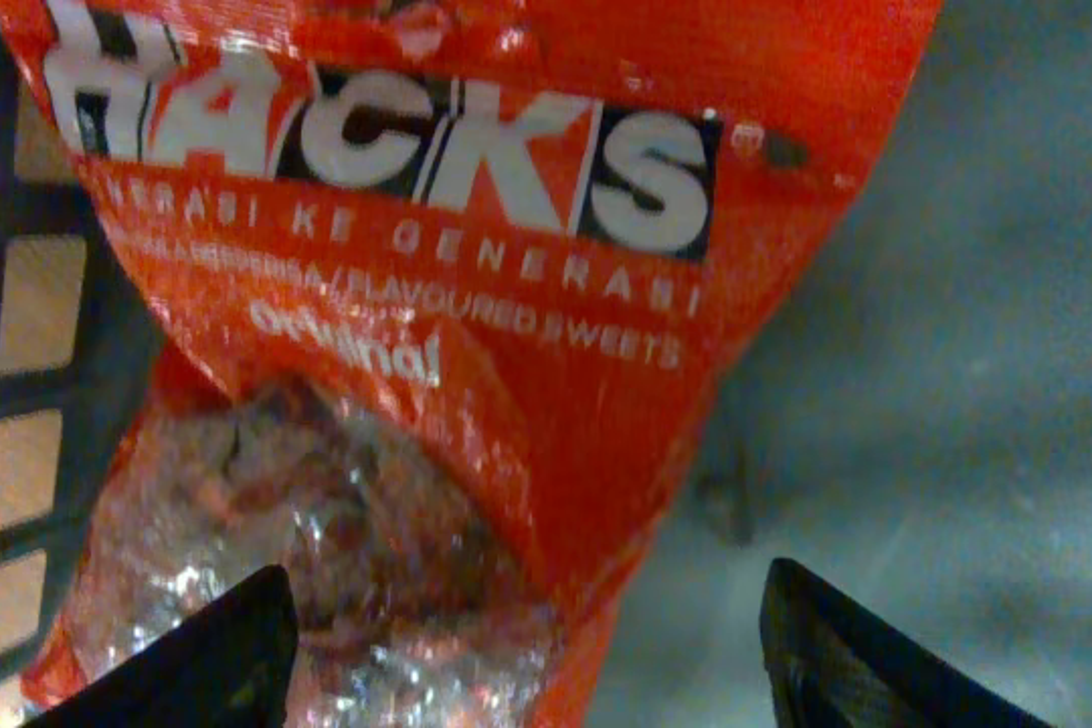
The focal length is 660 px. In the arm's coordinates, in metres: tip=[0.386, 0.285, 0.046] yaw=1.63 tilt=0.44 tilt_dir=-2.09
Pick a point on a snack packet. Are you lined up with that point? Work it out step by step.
Snack packet: at (472, 209)
Where the gripper would land: (526, 597)
Offset right in the image ≈ -0.005 m
Offset up in the image ≈ 0.054 m
Image right, in the arm's axes = (cos(yaw), sin(yaw)) = (cos(1.63), sin(1.63)) = (-0.059, 0.998)
Image up, in the arm's axes = (-sin(yaw), cos(yaw)) = (-0.998, -0.059)
Move = offset right × image right + offset up × image up = -0.005 × (-0.059, 0.998) + 0.054 × (-0.998, -0.059) = (-0.054, -0.008) m
New position = tip + move = (0.386, 0.285) + (-0.054, -0.008) = (0.332, 0.277) m
Distance to move = √((-0.054)² + (-0.008)²) = 0.055 m
Lined up (within 0.02 m)? 0.055 ≥ 0.02, so no
